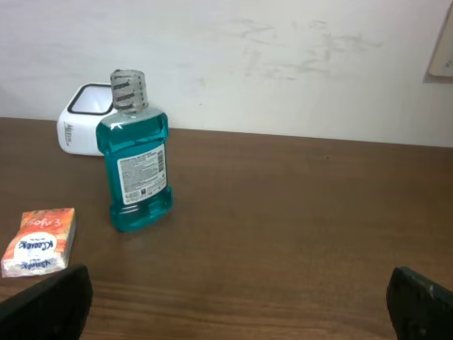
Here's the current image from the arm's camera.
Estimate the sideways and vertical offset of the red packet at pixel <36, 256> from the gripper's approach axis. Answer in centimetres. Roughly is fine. left by 19 centimetres, down by 12 centimetres
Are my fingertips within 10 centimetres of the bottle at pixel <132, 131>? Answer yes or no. no
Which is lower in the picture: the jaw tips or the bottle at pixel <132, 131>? the jaw tips
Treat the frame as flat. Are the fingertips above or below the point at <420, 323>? above
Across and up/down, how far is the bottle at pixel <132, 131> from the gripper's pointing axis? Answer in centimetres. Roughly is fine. left by 11 centimetres, down by 2 centimetres
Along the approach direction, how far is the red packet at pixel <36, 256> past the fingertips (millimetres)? 150 millimetres
